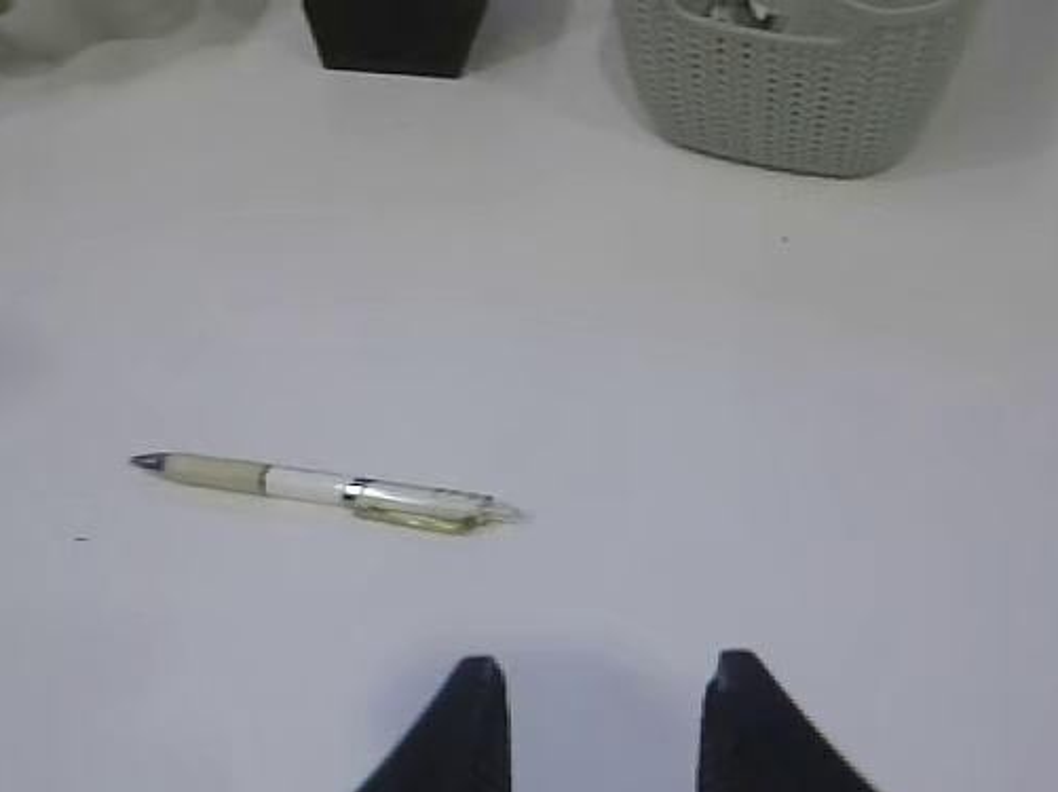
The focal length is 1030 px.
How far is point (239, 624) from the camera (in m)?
0.36
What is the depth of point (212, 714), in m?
0.34
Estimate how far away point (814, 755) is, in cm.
9.3
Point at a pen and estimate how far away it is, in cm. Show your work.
Pixel: (324, 488)
Opposite edges: (136, 468), (517, 520)
Size in pixels = sqrt((517 - 136)^2 + (520 - 468)^2) = 385 px
Real size: about 15.0 cm
Depth = focal length * real size / size in pixels = 1030 * 15.0 / 385 = 40.1 cm
